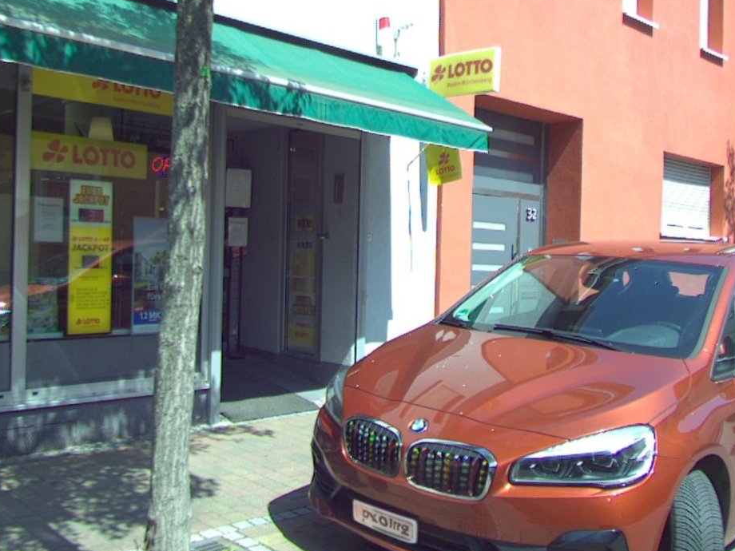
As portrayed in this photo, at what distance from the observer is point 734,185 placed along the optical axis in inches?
550

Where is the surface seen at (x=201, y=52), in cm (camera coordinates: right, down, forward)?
(-58, -75, 270)

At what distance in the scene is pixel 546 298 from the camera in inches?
219

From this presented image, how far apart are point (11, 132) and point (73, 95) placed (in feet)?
19.6

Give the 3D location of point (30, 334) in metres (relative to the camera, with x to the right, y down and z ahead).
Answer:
(-3.05, 0.52, 6.91)

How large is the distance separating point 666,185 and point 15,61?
10257mm

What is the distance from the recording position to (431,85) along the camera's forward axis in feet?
27.0

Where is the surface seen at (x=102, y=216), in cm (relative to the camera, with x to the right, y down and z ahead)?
(-226, -48, 655)

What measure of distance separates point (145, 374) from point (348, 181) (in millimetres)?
2816

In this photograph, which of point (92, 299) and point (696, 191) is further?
point (696, 191)

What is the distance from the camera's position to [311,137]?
324 inches

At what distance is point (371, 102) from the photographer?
5933 millimetres

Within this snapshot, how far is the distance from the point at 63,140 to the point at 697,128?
10.4 metres

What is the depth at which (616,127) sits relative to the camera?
11.0 m

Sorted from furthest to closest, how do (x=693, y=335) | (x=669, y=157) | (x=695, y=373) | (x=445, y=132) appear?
1. (x=669, y=157)
2. (x=445, y=132)
3. (x=695, y=373)
4. (x=693, y=335)

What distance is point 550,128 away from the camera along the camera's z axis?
10.8m

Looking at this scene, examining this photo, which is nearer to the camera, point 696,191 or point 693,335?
point 693,335

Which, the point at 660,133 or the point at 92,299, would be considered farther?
the point at 660,133

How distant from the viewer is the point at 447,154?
785 cm

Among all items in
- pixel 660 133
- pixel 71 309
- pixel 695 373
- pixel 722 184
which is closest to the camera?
pixel 695 373

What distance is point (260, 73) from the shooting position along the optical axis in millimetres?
5273

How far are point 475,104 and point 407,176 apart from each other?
1374mm

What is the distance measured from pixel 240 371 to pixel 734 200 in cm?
972
